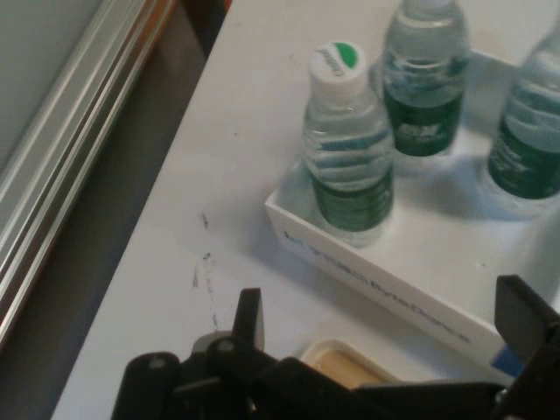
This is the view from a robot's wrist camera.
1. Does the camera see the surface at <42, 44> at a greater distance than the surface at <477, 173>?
Yes.
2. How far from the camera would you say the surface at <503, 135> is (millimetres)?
371mm.
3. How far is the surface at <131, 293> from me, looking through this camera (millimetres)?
457mm.
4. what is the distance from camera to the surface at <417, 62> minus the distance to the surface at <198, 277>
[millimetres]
-97mm.
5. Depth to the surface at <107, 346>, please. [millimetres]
438mm.
